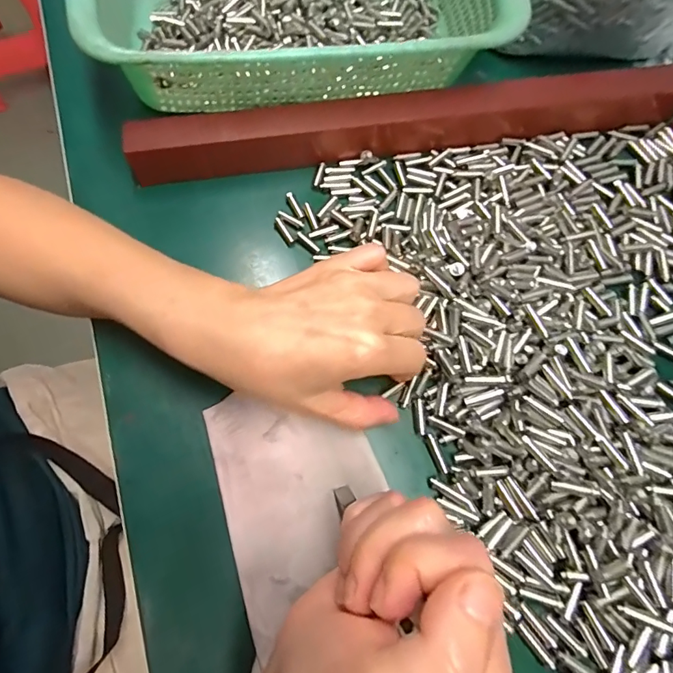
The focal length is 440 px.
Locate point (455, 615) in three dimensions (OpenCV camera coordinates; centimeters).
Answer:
(3.1, 7.6, 14.1)

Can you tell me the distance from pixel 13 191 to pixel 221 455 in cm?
20.1

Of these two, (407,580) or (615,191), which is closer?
(407,580)

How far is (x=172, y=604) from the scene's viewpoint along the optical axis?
0.756 feet

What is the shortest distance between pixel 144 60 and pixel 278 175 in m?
0.114

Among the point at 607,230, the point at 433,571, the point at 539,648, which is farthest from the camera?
the point at 607,230

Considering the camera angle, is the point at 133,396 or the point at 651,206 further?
the point at 651,206

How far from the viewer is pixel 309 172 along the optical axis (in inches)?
11.99

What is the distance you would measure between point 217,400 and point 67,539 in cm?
24.0

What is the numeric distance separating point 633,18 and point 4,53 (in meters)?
1.394

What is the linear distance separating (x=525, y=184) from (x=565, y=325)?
0.339 feet

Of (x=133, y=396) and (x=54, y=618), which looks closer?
(x=133, y=396)

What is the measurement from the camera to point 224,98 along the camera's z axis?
28.0 cm

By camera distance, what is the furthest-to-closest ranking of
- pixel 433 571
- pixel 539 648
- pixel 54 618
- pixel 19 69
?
pixel 19 69, pixel 54 618, pixel 539 648, pixel 433 571

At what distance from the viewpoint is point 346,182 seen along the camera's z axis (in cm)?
30.3

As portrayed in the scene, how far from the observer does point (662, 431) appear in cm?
27.4

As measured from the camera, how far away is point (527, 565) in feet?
0.828

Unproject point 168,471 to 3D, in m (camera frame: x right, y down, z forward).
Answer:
(-0.096, 0.074, 0.248)

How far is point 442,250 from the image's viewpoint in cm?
27.9

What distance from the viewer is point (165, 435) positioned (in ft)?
0.829

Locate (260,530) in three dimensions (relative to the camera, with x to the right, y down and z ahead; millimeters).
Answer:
(-43, 99, 243)

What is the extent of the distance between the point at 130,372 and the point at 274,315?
106 millimetres

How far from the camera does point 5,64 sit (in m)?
1.005
